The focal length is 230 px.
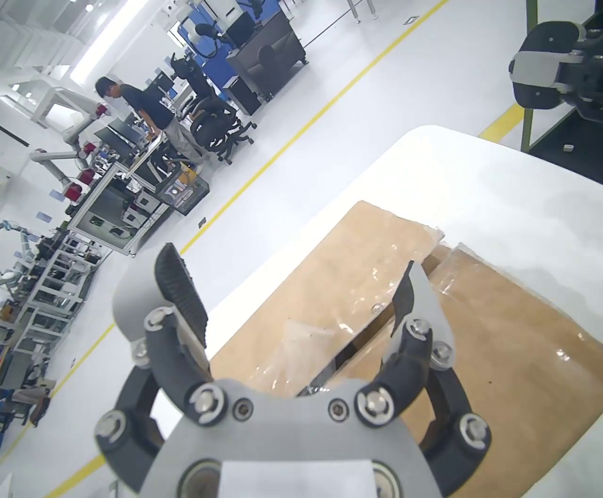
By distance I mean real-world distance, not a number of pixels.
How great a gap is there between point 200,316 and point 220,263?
183.9 cm

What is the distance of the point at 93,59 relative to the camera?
153.98 inches

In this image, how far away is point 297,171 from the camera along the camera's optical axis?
6.091ft

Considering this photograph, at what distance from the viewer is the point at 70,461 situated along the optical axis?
1.740 meters

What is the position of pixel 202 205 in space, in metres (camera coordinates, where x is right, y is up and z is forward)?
(-1.085, 0.546, 2.670)

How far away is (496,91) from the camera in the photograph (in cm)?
113.0

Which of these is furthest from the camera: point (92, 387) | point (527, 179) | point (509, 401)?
point (92, 387)

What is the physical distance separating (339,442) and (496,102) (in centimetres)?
171.5

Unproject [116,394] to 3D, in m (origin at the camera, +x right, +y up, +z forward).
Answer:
(-1.518, -1.222, 1.808)

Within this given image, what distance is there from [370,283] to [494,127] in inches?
55.44

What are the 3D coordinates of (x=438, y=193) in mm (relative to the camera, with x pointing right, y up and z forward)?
(255, 102, 388)

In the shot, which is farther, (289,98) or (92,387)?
(289,98)

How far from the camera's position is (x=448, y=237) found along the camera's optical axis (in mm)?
347

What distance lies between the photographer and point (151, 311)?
84 mm

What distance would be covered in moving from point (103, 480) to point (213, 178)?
3008 mm

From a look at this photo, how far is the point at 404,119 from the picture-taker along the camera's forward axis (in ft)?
4.692

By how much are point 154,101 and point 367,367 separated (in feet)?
11.692

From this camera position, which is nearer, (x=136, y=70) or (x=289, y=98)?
(x=289, y=98)

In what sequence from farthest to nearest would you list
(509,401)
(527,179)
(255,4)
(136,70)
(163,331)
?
(136,70), (255,4), (527,179), (509,401), (163,331)

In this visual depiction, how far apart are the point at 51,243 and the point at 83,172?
2.180 meters

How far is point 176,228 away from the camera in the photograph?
2.801 m

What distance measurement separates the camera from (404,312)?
99 millimetres

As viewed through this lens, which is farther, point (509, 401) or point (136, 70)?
point (136, 70)
